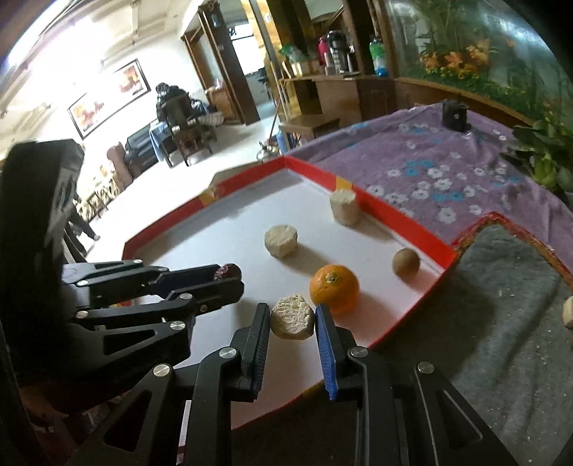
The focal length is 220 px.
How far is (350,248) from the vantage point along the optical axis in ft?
0.613

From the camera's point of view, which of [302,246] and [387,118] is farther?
[387,118]

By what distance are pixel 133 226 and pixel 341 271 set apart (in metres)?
2.603

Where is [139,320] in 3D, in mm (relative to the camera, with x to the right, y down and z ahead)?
(-73, 32, 86)

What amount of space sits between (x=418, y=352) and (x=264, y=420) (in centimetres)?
10.6

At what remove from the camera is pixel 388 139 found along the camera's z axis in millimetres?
323

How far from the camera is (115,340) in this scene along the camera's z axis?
0.067 m

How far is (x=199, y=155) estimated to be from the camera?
2830 mm

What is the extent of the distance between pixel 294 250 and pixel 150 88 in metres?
5.105

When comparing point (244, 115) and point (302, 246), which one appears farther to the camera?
point (244, 115)

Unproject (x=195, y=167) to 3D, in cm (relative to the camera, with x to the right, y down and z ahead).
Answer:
(-121.3, -113.5, 253.3)

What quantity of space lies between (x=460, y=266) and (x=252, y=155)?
2.443m

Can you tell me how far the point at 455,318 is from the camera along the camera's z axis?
12.5 cm

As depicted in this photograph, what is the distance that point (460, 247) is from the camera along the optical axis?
15.7 cm

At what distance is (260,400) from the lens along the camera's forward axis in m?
0.118

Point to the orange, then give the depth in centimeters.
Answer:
(334, 288), 13.3 centimeters

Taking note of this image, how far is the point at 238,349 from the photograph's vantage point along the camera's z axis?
82mm

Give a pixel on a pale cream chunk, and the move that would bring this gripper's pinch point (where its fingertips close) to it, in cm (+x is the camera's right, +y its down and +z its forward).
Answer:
(292, 321), offset (0.1, -0.2, -1.7)

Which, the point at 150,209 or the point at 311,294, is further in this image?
the point at 150,209
